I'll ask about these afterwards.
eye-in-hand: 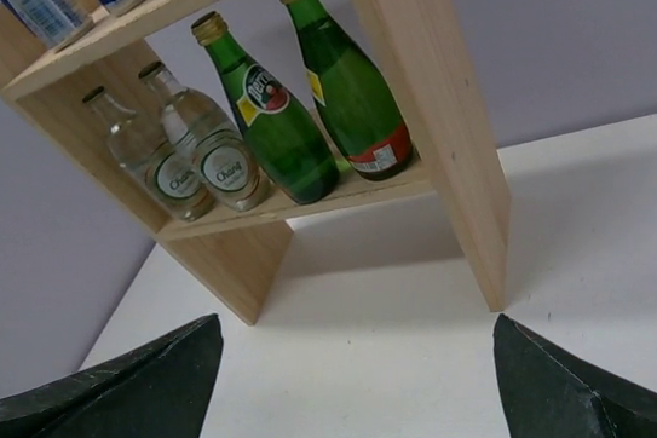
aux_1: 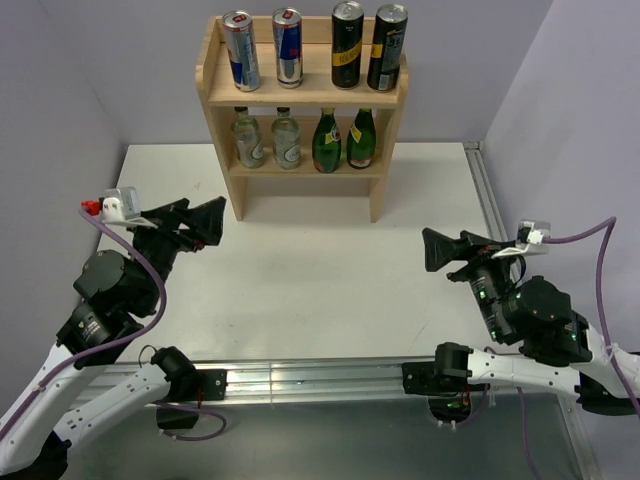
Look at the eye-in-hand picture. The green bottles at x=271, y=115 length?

0.186 meters.

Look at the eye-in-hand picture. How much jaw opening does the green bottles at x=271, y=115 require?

0.054 meters.

